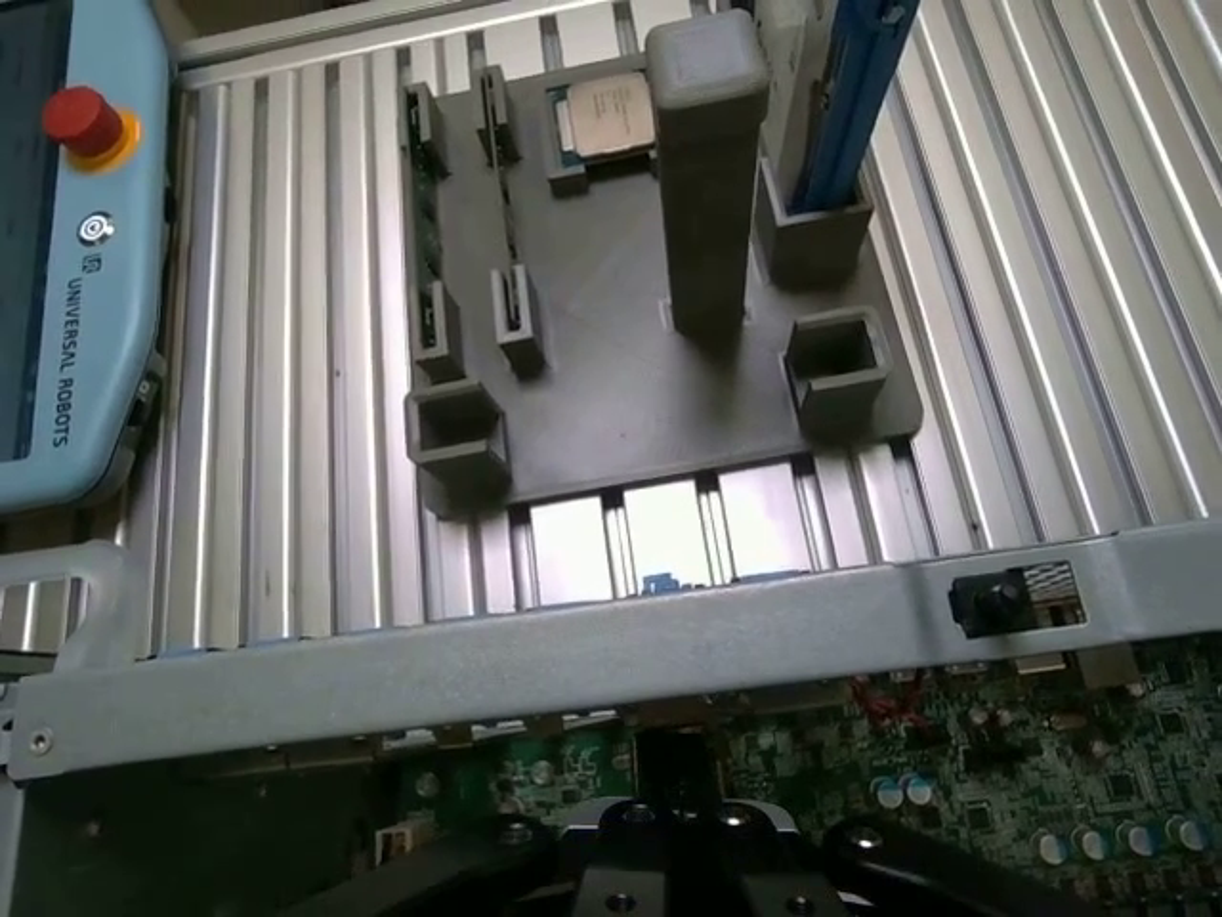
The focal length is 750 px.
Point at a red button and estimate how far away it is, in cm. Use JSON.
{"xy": [83, 123], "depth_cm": 33.5}
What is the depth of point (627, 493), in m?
0.311
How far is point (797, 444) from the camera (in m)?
0.305
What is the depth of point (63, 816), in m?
0.138
